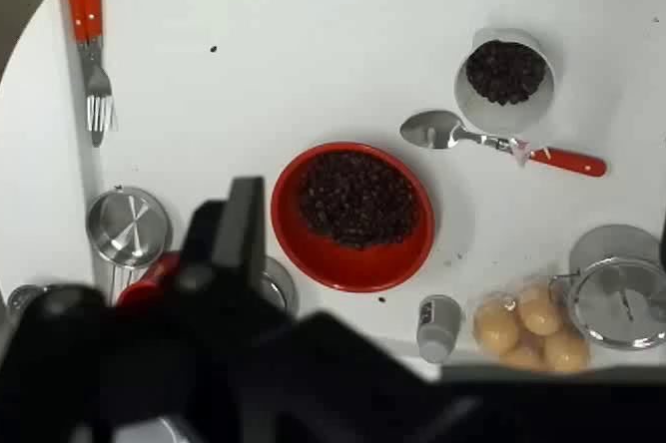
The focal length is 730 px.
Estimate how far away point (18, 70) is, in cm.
85.4
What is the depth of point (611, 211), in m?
0.714
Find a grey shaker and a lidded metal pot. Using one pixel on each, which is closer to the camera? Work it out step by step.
Grey shaker: at (439, 324), depth ≈ 77.4 cm
Lidded metal pot: at (627, 304), depth ≈ 66.5 cm
Depths: 66.5 < 77.4
Closer: lidded metal pot
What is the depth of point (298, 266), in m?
0.782
